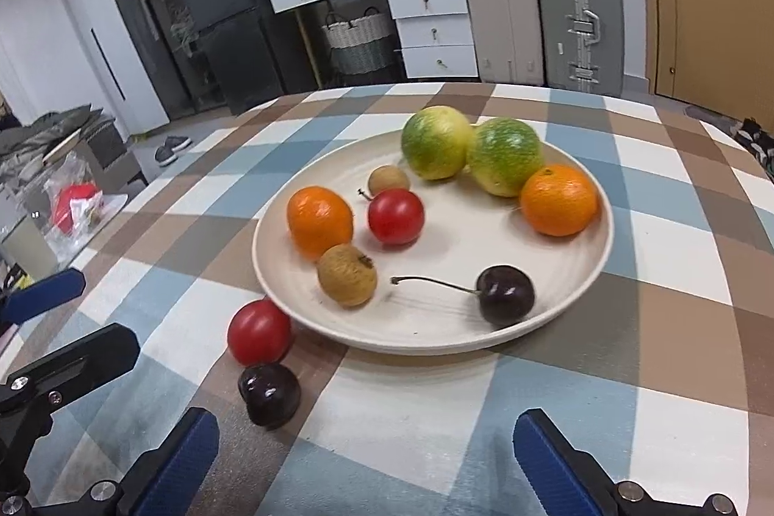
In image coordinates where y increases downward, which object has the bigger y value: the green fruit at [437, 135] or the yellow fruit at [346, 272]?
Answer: the yellow fruit
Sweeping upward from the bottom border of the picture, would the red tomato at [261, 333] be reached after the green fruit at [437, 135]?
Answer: no
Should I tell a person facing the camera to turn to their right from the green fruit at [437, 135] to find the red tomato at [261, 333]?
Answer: yes
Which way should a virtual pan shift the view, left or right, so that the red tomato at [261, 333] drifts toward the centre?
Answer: left
